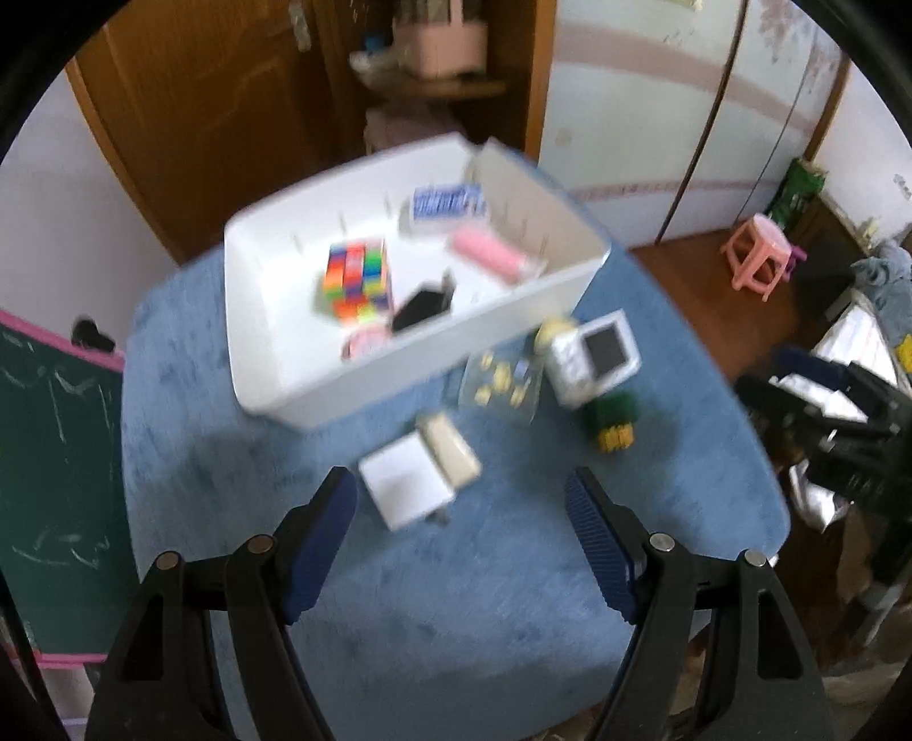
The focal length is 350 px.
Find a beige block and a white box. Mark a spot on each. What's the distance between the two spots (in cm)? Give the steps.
Beige block: pixel (454, 448), depth ~ 24.3 cm
White box: pixel (405, 485), depth ~ 23.9 cm
Gap across the image ~ 4.3 cm
Depth gap = 24.3 - 23.9 = 0.4 cm
Straight-line distance = sqrt(gap across the image**2 + depth gap**2) = sqrt(4.3**2 + 0.4**2) = 4.3 cm
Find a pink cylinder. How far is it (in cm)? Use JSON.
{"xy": [491, 251], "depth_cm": 33.7}
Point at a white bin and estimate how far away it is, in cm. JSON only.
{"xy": [399, 365], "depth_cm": 25.7}
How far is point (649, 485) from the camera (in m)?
0.257
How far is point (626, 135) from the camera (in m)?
0.735
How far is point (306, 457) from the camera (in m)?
0.276
